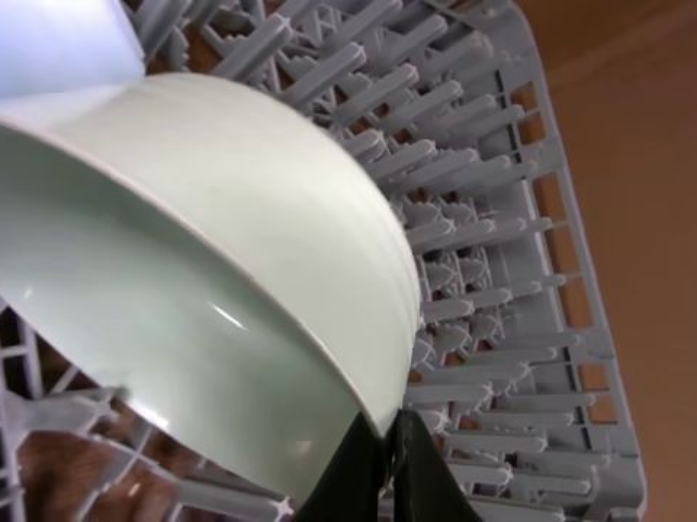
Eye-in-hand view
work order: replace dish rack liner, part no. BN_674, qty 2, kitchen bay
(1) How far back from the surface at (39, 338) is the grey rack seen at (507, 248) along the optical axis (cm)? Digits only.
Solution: 26.8
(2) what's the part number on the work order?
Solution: BN_674
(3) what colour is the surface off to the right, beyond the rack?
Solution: orangey brown
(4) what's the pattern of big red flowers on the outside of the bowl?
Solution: there aren't any red flowers on it, the outside of the bowl is plain.
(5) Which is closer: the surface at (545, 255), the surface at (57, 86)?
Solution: surface at (57, 86)
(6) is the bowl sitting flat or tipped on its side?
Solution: it's tipped over on its side at an angle.
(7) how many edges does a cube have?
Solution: 12 edges
